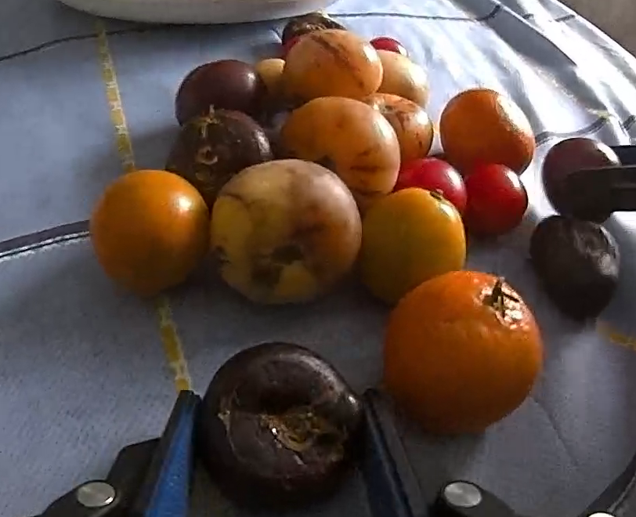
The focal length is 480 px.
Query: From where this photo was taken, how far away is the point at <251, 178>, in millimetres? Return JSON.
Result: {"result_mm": 138}
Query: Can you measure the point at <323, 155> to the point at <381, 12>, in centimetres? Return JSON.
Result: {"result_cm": 24.7}
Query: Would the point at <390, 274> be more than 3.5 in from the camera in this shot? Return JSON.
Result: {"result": true}
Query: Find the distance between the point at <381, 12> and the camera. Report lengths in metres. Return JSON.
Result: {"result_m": 0.348}
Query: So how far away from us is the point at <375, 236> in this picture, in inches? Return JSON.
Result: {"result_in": 5.9}
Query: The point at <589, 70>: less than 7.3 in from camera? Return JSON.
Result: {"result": false}
